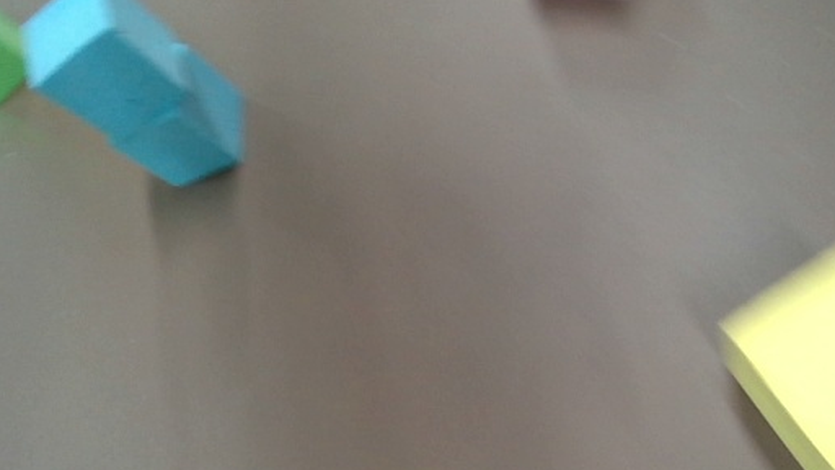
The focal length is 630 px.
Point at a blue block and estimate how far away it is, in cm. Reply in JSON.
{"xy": [98, 49], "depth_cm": 34.7}
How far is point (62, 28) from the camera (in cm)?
35.5
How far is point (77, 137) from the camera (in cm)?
53.4
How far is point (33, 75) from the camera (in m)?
0.355
